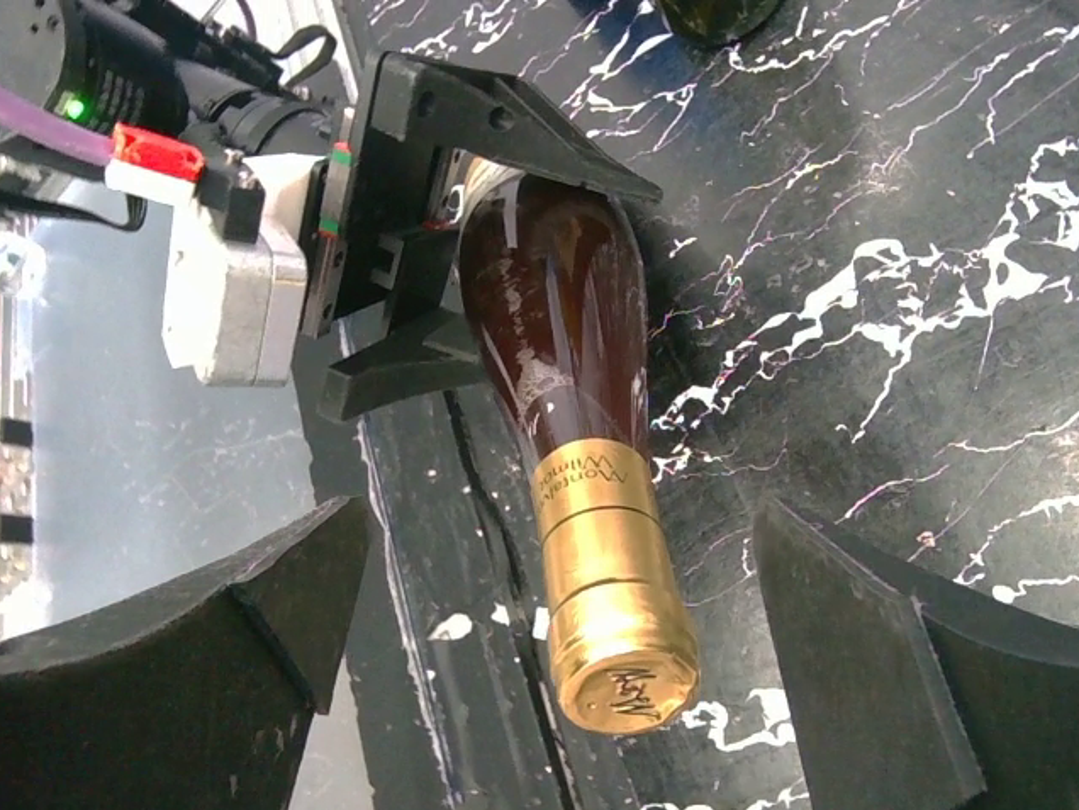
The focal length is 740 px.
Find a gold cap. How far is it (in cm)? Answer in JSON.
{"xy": [620, 627], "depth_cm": 13.4}
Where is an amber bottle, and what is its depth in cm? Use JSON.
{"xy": [550, 264], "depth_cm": 24.3}
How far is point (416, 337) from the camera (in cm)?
30.5
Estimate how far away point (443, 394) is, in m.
0.451
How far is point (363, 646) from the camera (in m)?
0.433
